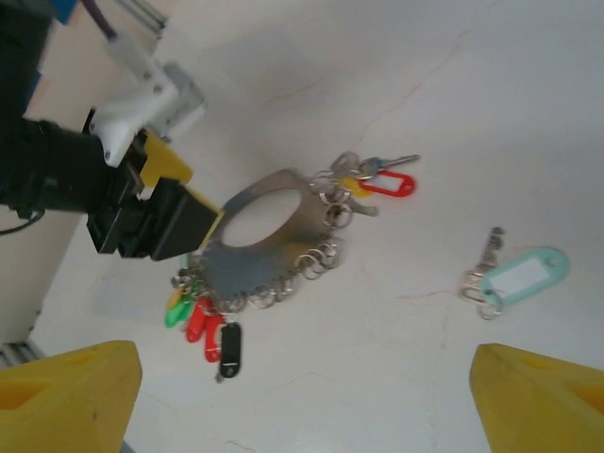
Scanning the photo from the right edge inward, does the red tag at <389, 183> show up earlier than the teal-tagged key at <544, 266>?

no

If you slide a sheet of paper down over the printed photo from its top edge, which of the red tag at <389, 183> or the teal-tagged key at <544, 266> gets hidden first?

the red tag

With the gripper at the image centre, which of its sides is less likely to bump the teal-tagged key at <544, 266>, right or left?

left

